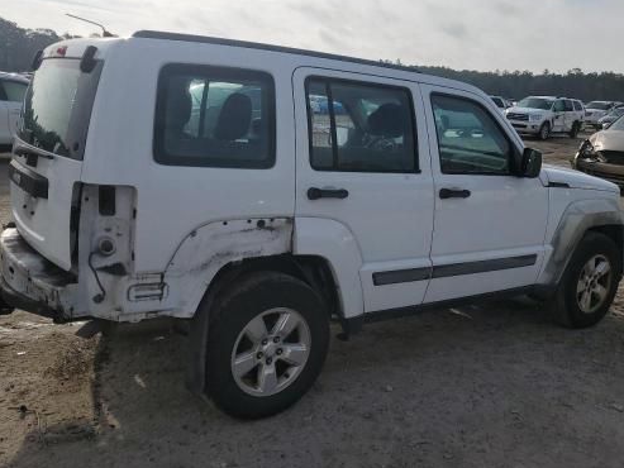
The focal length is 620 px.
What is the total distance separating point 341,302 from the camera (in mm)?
3680

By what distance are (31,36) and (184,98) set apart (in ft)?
102

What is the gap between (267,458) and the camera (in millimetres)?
3134

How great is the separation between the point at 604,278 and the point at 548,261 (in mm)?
722

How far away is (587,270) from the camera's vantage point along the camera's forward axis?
505cm

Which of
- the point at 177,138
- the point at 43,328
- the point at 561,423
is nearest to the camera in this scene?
the point at 177,138

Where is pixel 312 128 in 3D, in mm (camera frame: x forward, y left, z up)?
(3462, 0, 591)

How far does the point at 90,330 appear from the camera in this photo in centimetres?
340

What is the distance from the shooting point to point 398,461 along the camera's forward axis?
316cm

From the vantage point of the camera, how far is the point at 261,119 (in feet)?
10.8

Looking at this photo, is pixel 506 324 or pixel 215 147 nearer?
pixel 215 147

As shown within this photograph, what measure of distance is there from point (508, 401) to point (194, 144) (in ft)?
8.06

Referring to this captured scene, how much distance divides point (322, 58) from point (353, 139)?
1.65ft

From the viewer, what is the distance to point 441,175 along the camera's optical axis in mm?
4013

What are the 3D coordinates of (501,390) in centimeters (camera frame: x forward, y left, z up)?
(399, -123, -101)

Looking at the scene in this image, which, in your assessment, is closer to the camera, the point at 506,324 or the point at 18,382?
the point at 18,382

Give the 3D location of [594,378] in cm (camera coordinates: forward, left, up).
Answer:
(423, -194, -100)

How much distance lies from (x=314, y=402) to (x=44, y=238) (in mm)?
1778

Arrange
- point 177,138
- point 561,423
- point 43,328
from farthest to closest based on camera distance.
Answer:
point 43,328
point 561,423
point 177,138

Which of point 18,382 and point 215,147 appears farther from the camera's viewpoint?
point 18,382

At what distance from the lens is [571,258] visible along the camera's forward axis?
4.93 m

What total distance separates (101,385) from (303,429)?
51.2 inches

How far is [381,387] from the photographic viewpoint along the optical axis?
3.95 m
